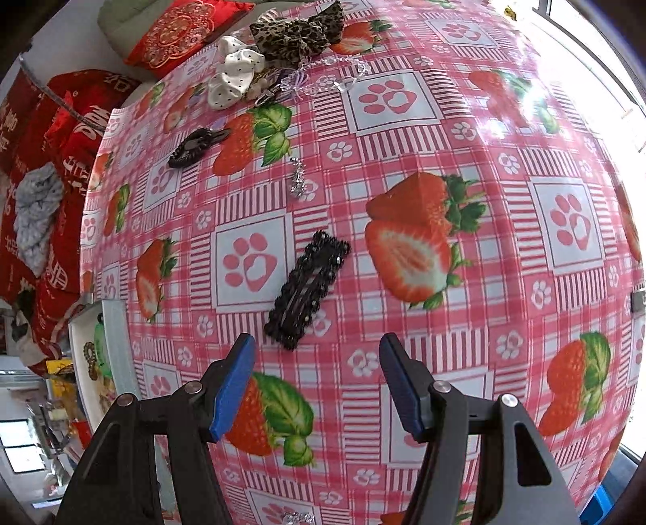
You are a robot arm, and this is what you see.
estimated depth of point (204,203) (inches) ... 8
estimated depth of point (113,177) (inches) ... 12
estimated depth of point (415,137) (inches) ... 6
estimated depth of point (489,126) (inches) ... 5
